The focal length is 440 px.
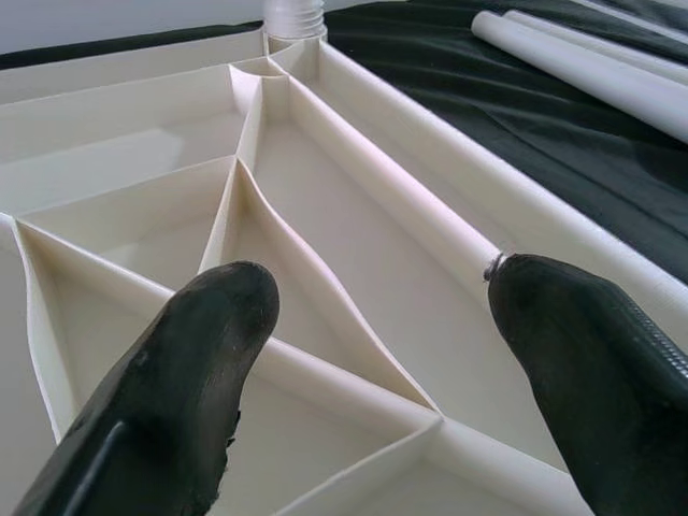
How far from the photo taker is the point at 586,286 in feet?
0.239

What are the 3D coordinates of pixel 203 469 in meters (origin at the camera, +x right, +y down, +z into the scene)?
(-0.022, 0.032, 0.066)

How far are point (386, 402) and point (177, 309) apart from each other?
0.086m

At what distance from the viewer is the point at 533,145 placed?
0.358m

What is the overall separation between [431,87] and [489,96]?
0.056m

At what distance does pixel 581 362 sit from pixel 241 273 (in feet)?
0.212

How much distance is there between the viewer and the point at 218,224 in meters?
0.200

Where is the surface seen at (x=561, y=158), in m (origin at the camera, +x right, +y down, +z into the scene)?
(0.168, -0.079, 0.345)

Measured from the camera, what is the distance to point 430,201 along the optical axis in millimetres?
219

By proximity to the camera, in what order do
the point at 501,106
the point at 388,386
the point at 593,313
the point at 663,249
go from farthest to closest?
the point at 501,106
the point at 663,249
the point at 388,386
the point at 593,313

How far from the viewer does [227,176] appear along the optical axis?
23.6 cm

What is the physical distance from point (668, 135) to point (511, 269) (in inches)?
14.54

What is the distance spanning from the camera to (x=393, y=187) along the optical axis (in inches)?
9.46

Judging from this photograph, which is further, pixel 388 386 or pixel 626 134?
pixel 626 134

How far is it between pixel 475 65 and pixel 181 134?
32.4 centimetres

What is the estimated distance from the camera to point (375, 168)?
25.1cm

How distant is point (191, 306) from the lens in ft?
0.234

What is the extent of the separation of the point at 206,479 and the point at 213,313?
26mm

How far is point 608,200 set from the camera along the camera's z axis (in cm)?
30.6

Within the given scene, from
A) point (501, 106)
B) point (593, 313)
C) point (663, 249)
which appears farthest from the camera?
point (501, 106)

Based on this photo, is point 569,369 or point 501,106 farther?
point 501,106

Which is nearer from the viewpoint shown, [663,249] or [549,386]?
[549,386]

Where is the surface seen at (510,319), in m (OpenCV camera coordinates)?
(0.034, 0.013, 0.092)
